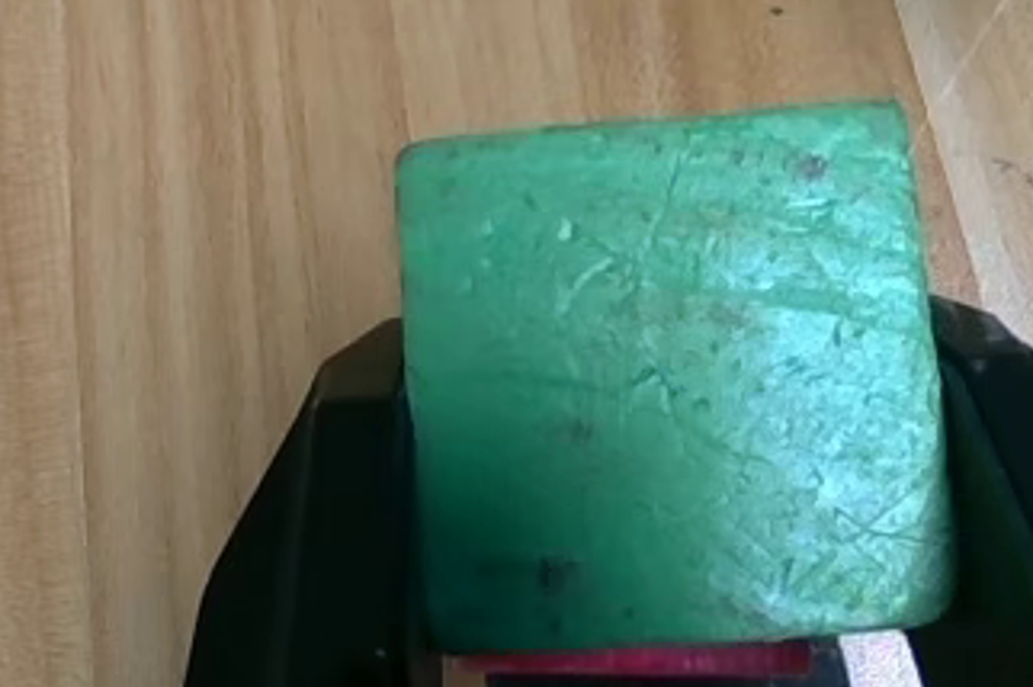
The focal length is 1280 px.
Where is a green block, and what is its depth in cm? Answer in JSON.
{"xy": [672, 370], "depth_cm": 9.8}
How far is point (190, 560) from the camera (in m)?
0.19
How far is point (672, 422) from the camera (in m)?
0.10
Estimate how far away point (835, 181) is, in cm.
9.8
